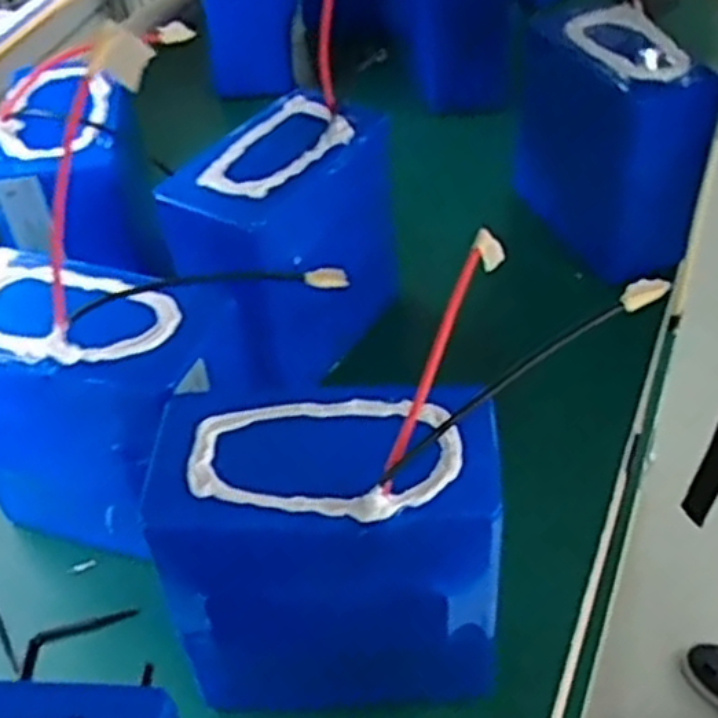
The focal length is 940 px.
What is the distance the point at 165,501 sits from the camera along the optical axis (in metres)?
0.370

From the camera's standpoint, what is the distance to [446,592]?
36.8 centimetres

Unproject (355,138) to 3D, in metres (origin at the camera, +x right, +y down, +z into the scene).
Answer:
(-0.002, -0.129, 0.551)

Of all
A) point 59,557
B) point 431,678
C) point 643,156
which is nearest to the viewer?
point 431,678

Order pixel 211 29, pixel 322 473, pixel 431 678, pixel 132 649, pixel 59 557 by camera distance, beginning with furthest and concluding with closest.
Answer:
pixel 211 29 > pixel 59 557 > pixel 132 649 > pixel 431 678 > pixel 322 473

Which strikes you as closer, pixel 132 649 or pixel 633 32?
pixel 132 649

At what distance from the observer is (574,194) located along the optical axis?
2.212ft

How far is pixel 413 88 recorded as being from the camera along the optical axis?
912 mm

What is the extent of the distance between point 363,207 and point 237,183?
8.3 cm

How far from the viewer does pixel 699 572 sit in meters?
1.462

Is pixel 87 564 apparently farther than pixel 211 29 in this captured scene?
No

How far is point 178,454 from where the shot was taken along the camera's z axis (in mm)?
383

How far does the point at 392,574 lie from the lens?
367mm

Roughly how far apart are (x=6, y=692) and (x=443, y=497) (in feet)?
0.539

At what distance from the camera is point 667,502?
1.454m

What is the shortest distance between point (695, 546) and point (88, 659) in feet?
3.869

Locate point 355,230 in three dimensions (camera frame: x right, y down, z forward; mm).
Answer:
(-2, -78, 573)

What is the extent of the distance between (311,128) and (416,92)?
0.383m

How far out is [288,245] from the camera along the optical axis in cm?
53.3

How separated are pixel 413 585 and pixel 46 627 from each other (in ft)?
0.748

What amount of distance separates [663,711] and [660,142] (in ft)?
3.275

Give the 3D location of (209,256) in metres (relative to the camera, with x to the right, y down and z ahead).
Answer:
(-0.083, -0.057, 0.534)
